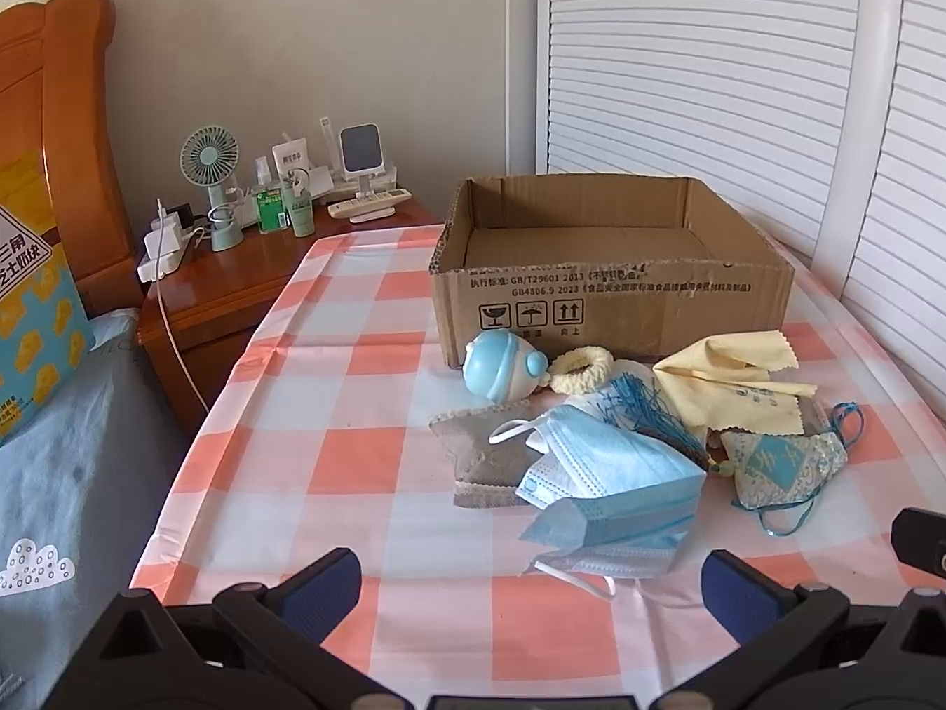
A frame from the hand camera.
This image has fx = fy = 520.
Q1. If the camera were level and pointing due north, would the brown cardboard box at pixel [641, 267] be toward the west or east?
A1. east

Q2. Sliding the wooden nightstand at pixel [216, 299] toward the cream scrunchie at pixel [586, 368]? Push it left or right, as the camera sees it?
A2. right

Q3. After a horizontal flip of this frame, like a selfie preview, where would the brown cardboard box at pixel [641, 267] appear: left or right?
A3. left

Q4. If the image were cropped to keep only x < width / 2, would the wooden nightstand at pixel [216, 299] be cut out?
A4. no

